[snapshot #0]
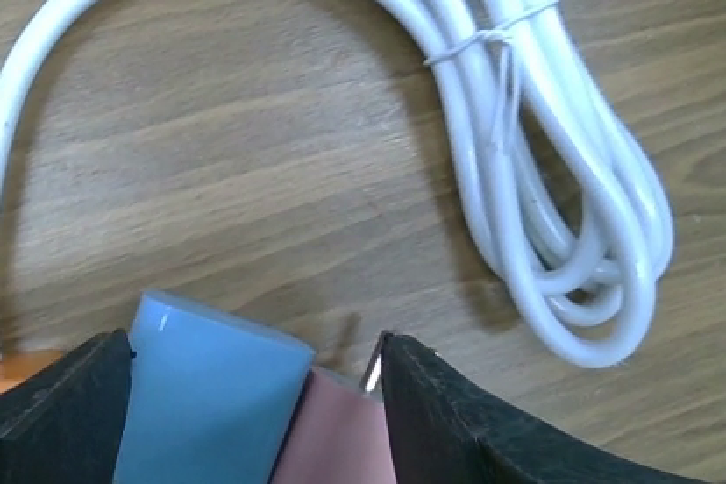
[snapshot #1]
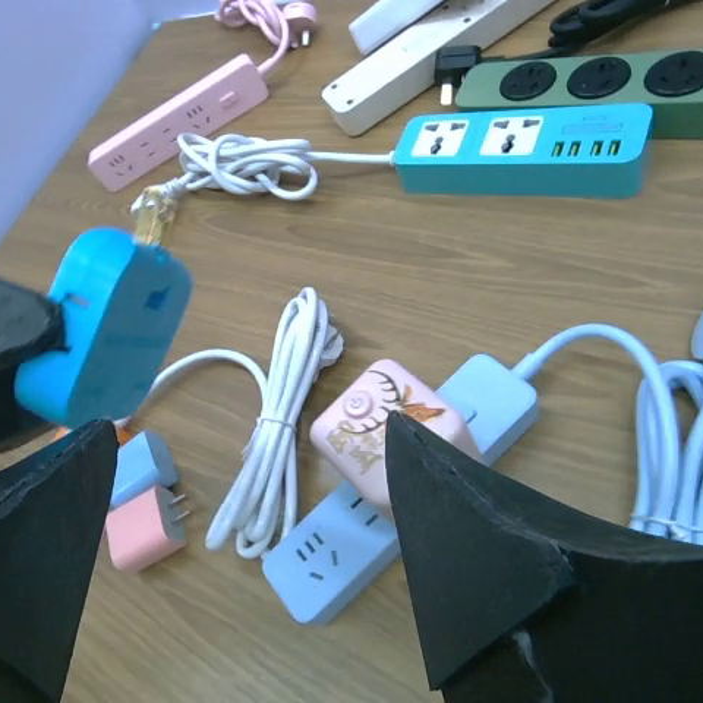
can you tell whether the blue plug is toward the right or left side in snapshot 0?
left
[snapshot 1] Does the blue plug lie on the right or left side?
left
